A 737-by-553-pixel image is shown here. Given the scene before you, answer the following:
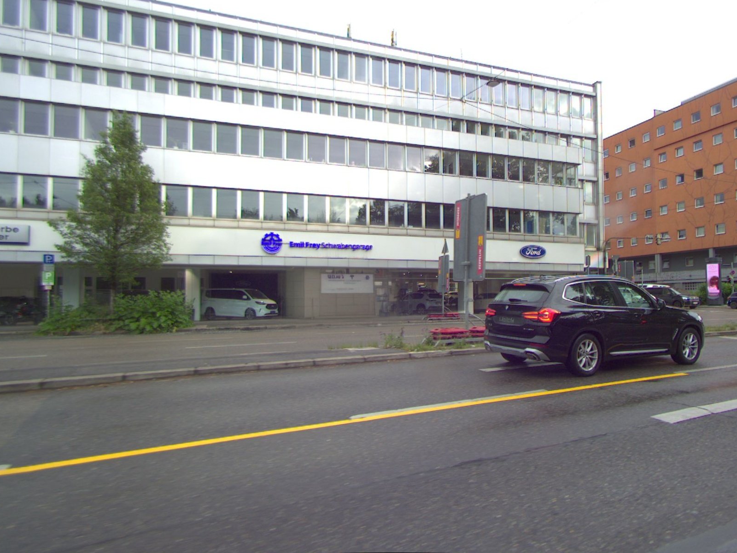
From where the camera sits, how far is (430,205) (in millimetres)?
32705

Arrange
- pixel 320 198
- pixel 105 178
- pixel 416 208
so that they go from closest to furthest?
pixel 105 178
pixel 320 198
pixel 416 208

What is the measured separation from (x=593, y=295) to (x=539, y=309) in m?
1.65

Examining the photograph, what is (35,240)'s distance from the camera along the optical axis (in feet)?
75.2

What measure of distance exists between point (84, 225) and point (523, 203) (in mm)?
25447

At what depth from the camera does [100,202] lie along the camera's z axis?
19854 millimetres

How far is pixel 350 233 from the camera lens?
27.3m

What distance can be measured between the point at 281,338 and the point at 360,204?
1751 cm

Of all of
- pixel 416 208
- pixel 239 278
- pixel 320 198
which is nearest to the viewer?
pixel 320 198

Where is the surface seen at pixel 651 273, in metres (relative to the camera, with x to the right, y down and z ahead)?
(44.29, -0.50, 68.22)

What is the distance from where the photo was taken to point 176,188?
2808cm

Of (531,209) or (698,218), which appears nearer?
(531,209)

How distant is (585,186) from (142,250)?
112 feet

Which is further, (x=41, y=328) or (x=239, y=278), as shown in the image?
(x=239, y=278)

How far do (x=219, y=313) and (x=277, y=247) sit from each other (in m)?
5.06

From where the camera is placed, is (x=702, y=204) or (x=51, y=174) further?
(x=702, y=204)

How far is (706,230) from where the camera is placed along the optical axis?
6004cm

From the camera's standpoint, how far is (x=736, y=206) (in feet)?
185

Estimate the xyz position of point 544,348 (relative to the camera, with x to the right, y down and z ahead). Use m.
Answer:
(2.79, 1.08, 6.98)

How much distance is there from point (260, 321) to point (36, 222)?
11.7m

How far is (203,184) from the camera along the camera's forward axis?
25.4 m

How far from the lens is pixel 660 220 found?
67.0 m

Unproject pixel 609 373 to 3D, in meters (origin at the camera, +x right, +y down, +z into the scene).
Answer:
(3.91, 1.51, 7.12)
